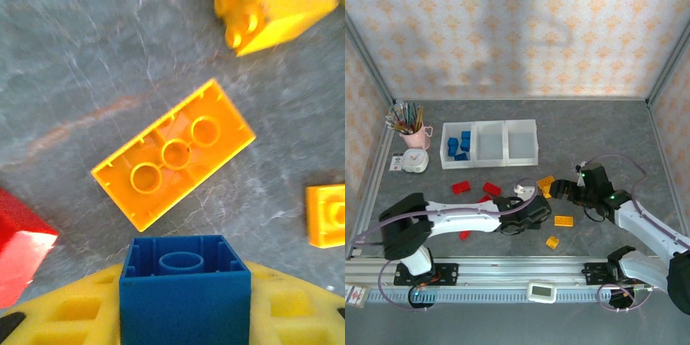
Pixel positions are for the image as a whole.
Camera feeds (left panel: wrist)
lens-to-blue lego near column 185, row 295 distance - 68 mm
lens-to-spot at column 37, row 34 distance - 128 mm
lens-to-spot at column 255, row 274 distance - 78 mm
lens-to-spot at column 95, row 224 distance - 134 mm
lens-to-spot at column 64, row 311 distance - 71 mm
